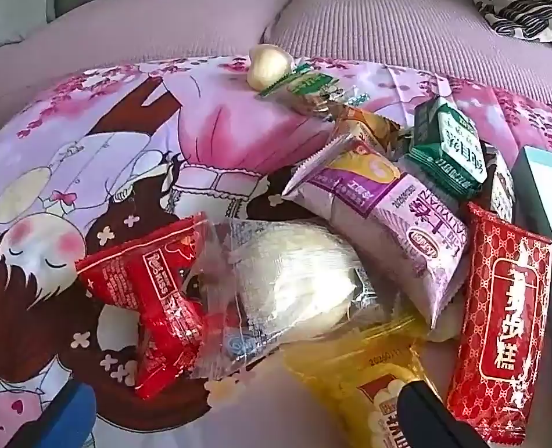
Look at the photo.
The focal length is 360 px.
<question>Depth of the small pale wrapped snack at (269, 65) from the viewer? A rough figure will do.</question>
<answer>32cm.</answer>
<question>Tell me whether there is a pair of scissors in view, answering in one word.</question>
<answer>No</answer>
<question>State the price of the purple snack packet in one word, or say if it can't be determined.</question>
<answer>Unknown</answer>
<question>Let me know the depth of the small red packet at (153, 289). A rough figure will do.</question>
<answer>15cm.</answer>
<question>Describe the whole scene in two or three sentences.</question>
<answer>A variety of packaged snacks in red, purple, green, yellow and clear wrappers lies on a pink fabric printed with cartoon girls. A round pale object sits near the far edge of the fabric, and a pale mauve ribbed surface is behind it. Dark gripper tips show at the bottom of the view.</answer>
<question>So which is further, the point at (187, 17) or the yellow packet at (385, 422)?</question>
<answer>The point at (187, 17).</answer>
